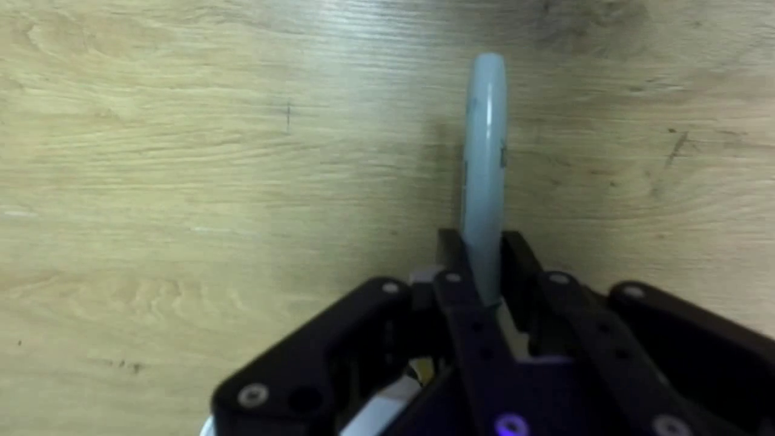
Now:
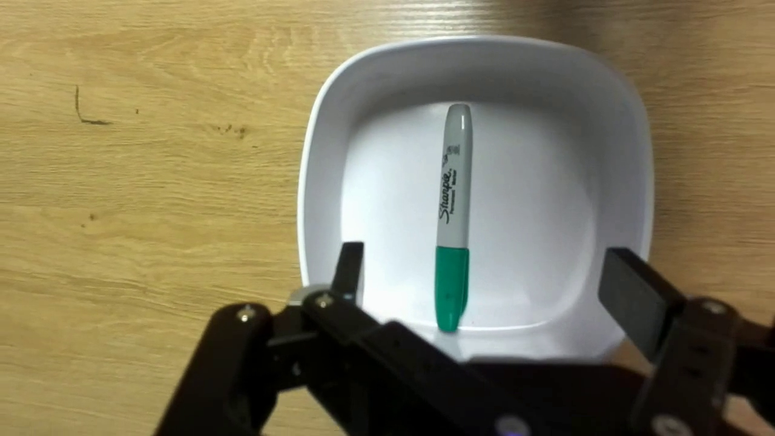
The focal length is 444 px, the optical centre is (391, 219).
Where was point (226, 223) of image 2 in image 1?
out of view
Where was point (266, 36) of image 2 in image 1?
[157, 285]
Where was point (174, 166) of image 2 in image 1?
[67, 392]
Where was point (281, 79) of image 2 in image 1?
[175, 325]
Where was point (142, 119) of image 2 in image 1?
[26, 349]
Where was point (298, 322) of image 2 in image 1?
on the gripper
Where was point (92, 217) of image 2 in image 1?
out of view
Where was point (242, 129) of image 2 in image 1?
[138, 366]
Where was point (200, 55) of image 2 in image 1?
[84, 295]
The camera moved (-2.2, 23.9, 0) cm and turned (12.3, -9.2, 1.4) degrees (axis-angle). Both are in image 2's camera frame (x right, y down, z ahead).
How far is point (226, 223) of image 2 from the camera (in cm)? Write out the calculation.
Match in image 1: out of view, so can't triangulate
Depth by eye: about 32.0 cm
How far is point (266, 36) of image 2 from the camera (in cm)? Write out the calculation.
Match in image 1: (157, 285)
Lens distortion: small
With the camera's turn undone = (157, 285) rotated by (-12.3, 9.2, -1.4) degrees = (234, 384)
Parallax in y = 384 - 36 = 348 px
Pixels from centre = 384 - 219 = 165 px
Depth = (focal length * move down - pixels from centre * move ahead) / parallax = (444 * 23.9 - 165 * 0) / 348 = (10611.6 - 0) / 348 = 10611.6 / 348 = 30.5 cm
